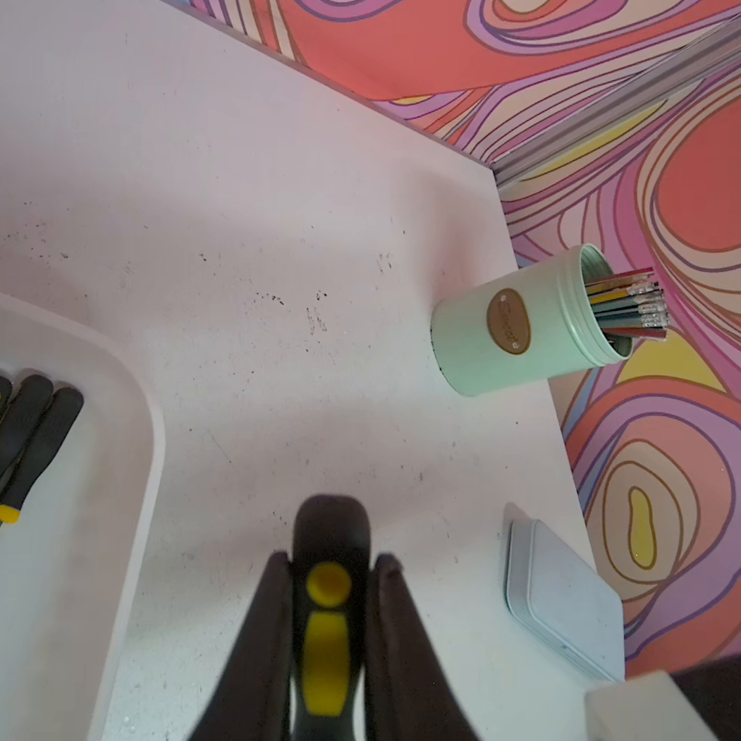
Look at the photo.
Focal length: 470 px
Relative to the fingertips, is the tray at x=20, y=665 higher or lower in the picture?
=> lower
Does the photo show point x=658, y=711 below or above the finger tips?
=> below
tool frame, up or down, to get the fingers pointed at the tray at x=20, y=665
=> down
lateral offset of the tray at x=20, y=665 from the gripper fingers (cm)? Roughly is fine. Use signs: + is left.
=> 14
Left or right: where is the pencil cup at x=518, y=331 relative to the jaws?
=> right
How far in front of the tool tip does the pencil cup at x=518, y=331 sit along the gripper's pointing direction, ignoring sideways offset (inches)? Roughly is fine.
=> 12
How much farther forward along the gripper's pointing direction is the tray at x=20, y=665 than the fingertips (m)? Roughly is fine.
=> 0.06
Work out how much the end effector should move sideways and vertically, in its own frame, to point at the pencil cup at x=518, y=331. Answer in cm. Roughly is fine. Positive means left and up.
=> [-18, -12]
